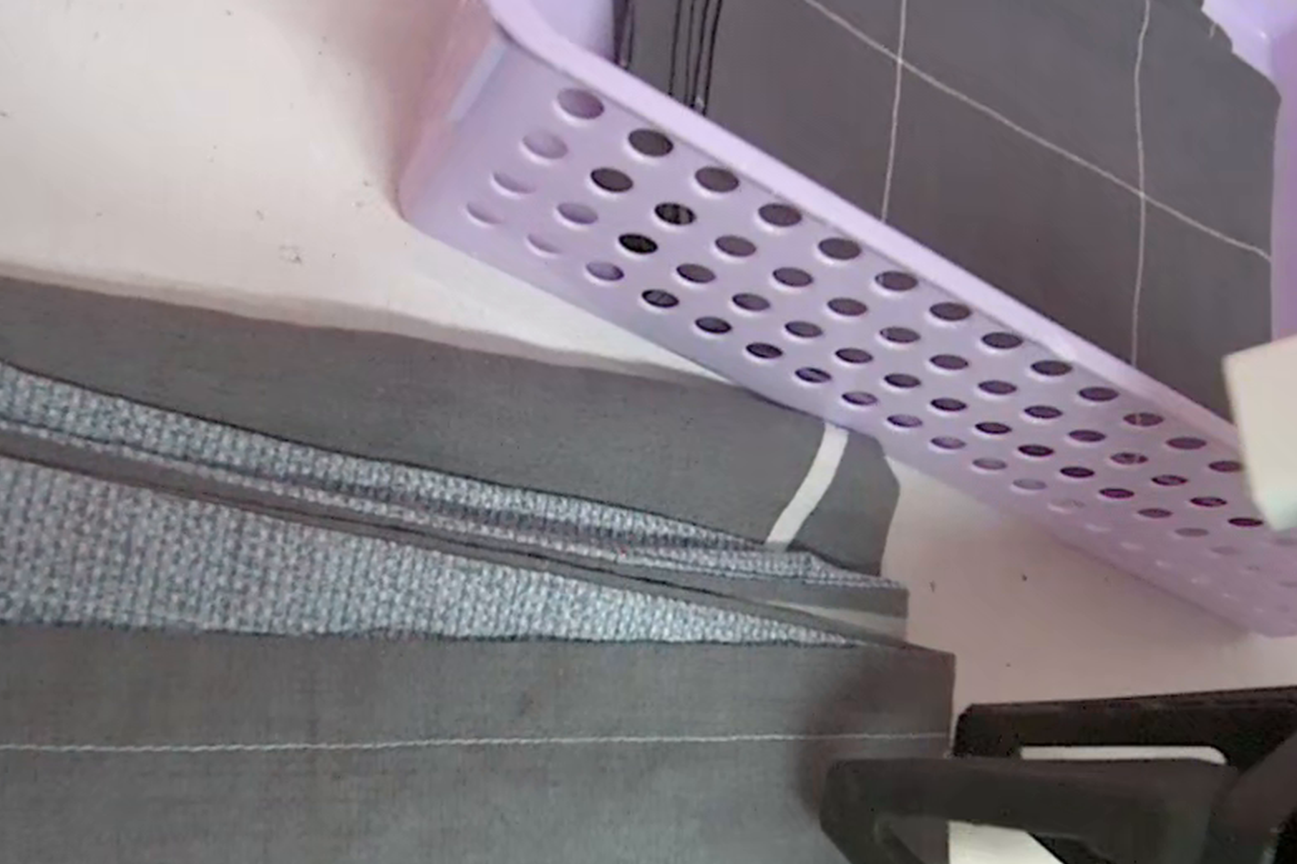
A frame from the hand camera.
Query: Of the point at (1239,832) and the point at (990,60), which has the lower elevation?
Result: The point at (990,60)
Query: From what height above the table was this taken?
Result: About 22 centimeters
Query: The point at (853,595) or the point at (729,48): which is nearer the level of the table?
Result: The point at (853,595)
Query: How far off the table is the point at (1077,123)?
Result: About 2 centimeters
